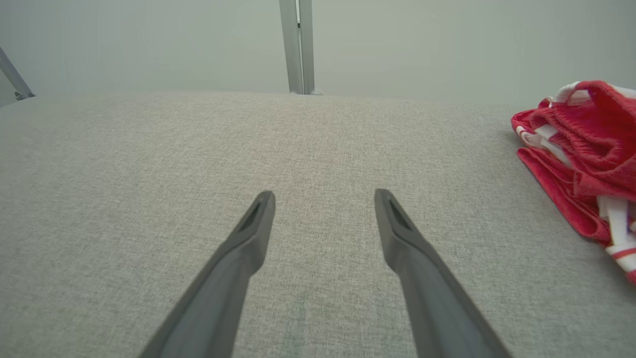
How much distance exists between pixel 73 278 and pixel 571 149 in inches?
14.82

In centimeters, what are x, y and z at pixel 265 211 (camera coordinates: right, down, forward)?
(-2.0, 1.2, 9.5)

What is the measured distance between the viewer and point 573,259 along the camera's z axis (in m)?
0.162

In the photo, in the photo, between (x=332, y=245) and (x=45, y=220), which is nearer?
(x=332, y=245)

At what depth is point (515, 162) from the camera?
23.8cm

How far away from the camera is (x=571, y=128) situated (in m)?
0.192

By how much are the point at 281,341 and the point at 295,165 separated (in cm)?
14.3

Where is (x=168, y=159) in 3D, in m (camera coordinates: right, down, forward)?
(-0.148, -0.020, 0.249)

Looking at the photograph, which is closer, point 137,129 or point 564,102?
point 564,102

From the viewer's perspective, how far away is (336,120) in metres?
0.303

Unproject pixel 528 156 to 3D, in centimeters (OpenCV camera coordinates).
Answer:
(20.2, -2.1, 23.7)

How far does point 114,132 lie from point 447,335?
377 mm

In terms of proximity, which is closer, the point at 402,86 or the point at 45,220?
the point at 45,220

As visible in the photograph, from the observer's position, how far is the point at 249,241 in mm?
81

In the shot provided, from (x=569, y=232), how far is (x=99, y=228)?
0.351 metres

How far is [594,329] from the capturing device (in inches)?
5.19

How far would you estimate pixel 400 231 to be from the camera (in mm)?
84

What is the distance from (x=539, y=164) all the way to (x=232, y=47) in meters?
0.695

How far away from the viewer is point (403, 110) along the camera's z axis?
333 mm

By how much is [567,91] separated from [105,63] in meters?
1.049

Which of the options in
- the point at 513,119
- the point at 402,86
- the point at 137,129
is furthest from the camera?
the point at 402,86

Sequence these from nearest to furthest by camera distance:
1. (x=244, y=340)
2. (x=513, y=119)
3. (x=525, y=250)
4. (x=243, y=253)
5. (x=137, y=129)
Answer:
1. (x=243, y=253)
2. (x=244, y=340)
3. (x=525, y=250)
4. (x=513, y=119)
5. (x=137, y=129)

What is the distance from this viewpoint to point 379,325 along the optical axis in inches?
5.45
